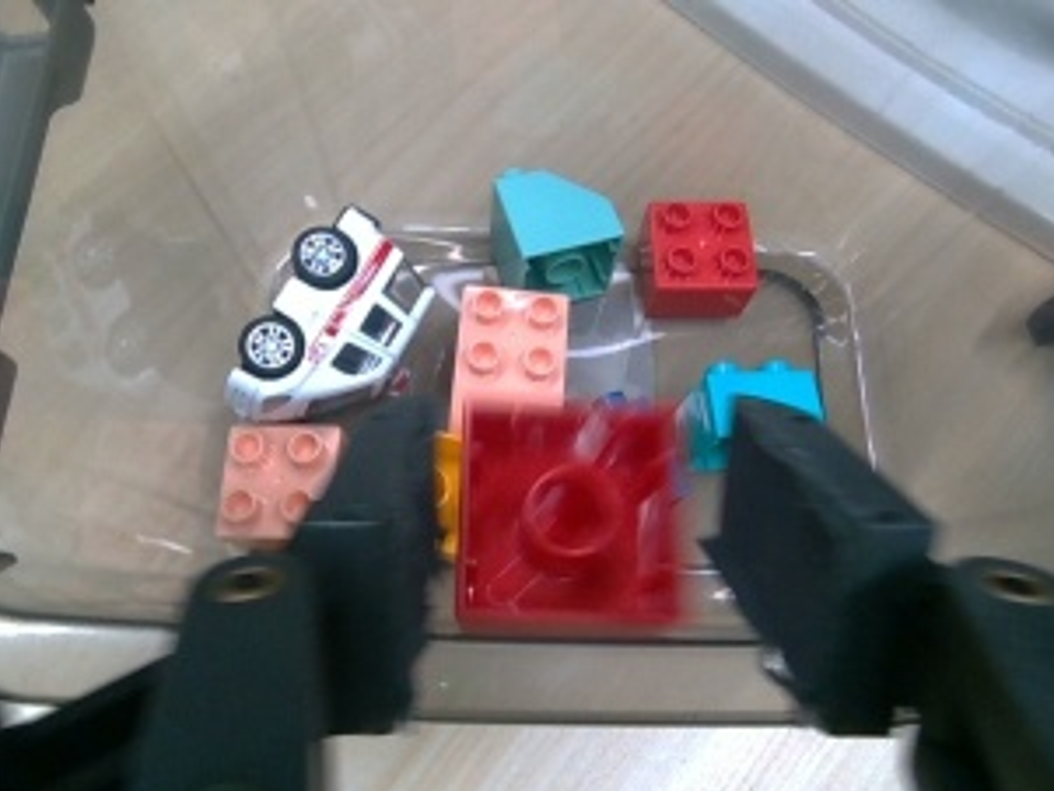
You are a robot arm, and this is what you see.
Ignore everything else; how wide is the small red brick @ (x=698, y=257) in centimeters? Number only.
3.5
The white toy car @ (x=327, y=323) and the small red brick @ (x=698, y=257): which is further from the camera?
small red brick
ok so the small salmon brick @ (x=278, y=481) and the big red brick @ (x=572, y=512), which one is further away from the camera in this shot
small salmon brick
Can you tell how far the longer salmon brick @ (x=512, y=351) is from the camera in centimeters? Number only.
21.9
